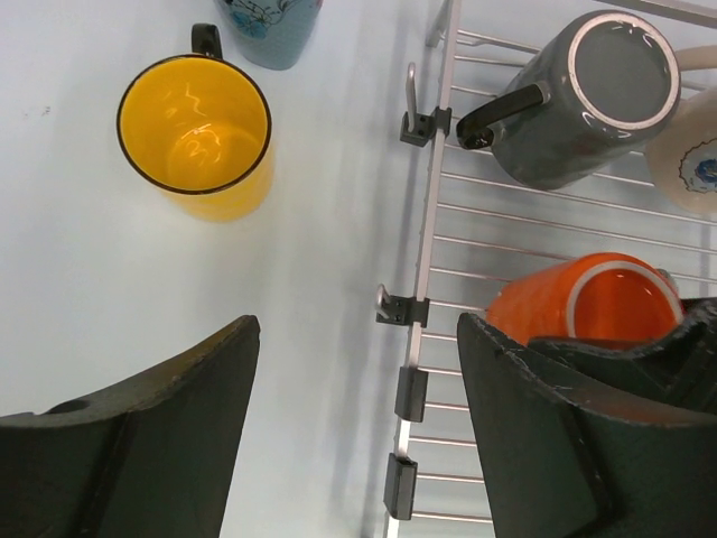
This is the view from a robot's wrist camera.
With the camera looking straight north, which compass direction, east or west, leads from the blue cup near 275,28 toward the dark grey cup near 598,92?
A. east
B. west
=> A.
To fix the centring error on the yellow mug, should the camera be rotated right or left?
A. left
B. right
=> A.
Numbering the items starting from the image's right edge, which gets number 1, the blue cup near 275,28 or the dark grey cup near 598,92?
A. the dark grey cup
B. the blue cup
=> A.
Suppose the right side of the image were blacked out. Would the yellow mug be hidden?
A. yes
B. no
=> B.
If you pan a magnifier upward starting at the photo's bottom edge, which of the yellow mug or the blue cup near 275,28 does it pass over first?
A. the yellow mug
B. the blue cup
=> A.
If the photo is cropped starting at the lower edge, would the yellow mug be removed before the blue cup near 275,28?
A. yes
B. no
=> A.
